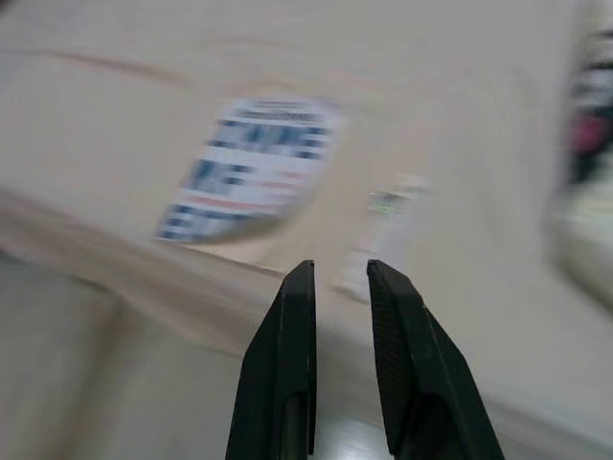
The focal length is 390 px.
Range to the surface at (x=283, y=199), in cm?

23.9 cm

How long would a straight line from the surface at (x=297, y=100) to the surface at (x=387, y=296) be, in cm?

23.6 cm

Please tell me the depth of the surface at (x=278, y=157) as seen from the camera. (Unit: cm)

25.7 cm

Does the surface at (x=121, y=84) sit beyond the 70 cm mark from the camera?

no

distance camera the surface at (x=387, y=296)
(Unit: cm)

8.7 cm

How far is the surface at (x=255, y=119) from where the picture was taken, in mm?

282 mm

